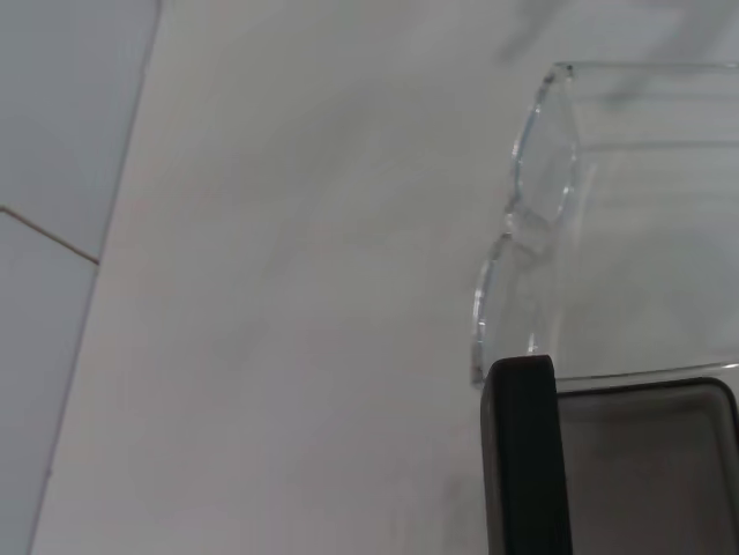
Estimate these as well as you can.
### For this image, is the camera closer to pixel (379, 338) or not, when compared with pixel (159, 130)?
Yes.

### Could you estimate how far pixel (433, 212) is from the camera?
It's roughly 39.0 cm from the lens.

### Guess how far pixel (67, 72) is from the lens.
Approximately 50.7 cm.

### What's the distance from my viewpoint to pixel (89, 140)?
51.2 cm.

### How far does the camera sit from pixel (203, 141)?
Looks like 53.0 cm.

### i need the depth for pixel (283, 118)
It's roughly 49.2 cm from the lens.

